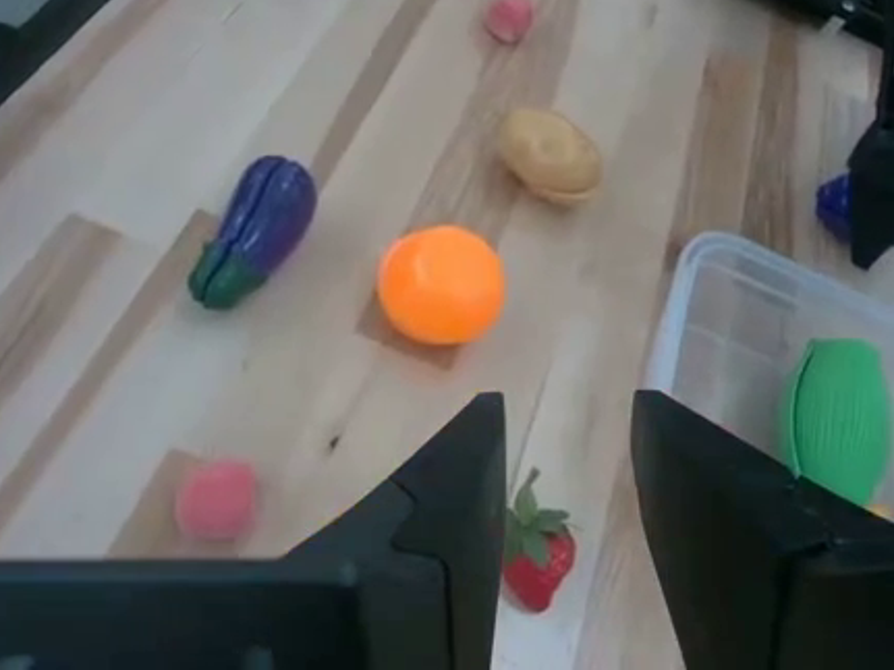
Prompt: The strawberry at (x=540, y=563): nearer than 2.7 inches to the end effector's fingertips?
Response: No.

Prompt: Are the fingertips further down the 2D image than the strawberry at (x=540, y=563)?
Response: No.

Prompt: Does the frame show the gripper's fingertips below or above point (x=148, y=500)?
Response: Above.

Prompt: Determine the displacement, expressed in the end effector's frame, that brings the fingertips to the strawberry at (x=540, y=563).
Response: Right 0.1 inches, down 4.9 inches, forward 4.1 inches.

